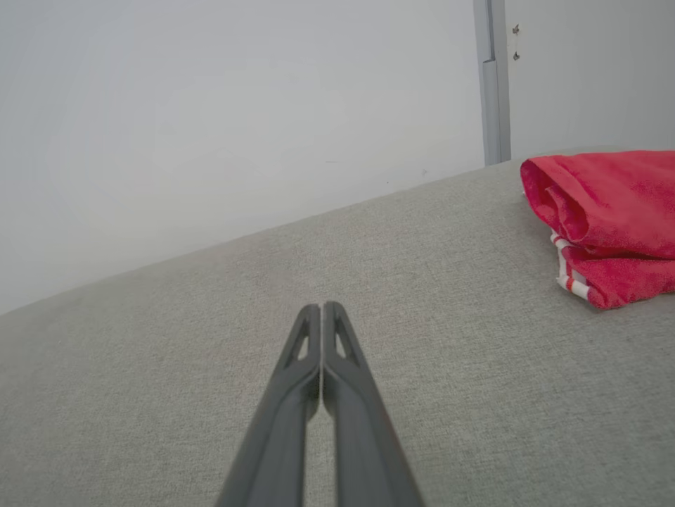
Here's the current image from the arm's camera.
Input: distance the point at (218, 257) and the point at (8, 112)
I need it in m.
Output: ~0.459 meters
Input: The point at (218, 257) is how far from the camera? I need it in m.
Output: ~0.421 meters
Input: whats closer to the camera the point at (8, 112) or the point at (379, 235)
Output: the point at (379, 235)
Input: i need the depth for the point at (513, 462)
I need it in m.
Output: ~0.166 meters
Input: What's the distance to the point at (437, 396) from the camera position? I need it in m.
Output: ~0.198 meters
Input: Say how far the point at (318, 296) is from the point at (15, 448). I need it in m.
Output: ~0.283 meters
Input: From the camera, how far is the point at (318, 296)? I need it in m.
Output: ~0.293 meters
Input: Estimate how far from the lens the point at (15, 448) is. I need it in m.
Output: ~0.256 meters
